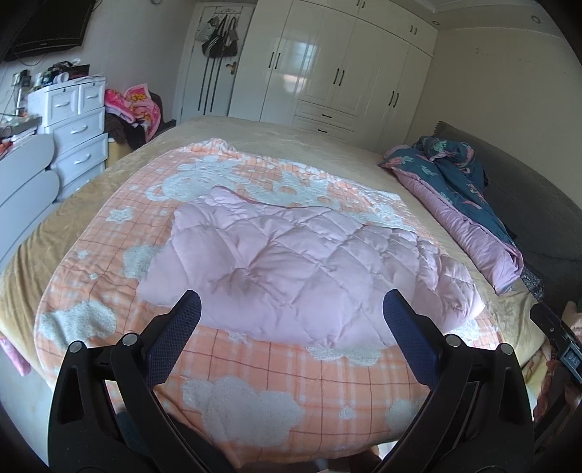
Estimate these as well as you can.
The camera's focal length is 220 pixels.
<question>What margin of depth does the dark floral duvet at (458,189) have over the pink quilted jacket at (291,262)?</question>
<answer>Estimated 0.732 m.</answer>
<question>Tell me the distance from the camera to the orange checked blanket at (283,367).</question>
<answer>That's 0.257 m.</answer>
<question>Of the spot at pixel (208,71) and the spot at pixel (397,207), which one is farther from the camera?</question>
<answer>That would be the spot at pixel (208,71).</answer>
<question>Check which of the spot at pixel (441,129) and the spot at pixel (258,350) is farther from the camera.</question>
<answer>the spot at pixel (441,129)</answer>
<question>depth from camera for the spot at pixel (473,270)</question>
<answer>0.614 m from the camera.</answer>
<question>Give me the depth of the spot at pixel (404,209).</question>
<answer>The camera is 0.865 m from the spot at pixel (404,209).</answer>
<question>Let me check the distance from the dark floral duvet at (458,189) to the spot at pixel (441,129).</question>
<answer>Best guess: 1.270 m.</answer>
